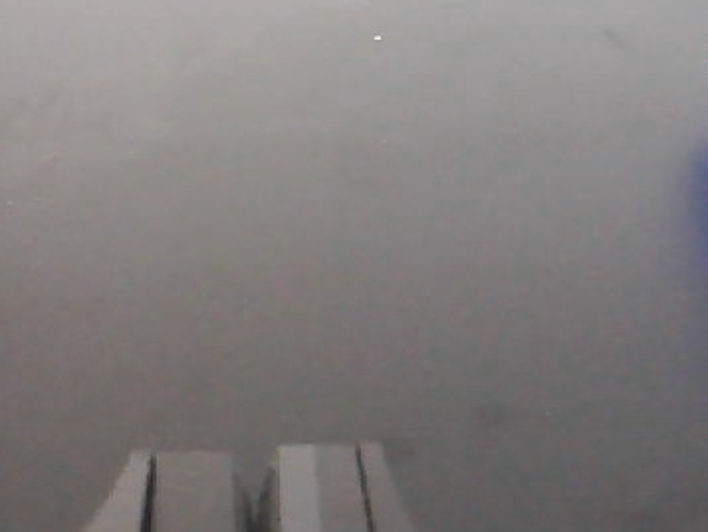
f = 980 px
Q: Depth of the point at <159, 12> from the viewer?
A: 0.577 m
Q: How much farther from the camera is the point at <465, 249> than the point at <197, 435>?
A: 0.084 m
Q: how far away is the point at <236, 505> from the point at <484, 209>
A: 0.315 m
Q: The point at <653, 217> is how far from the camera?
A: 0.401 m
Q: With the point at <236, 505> as zero, what's the depth of the point at <564, 255>?
A: 0.279 m
Q: Please tell me the depth of the point at <484, 209> as seen from the camera.
A: 0.406 m
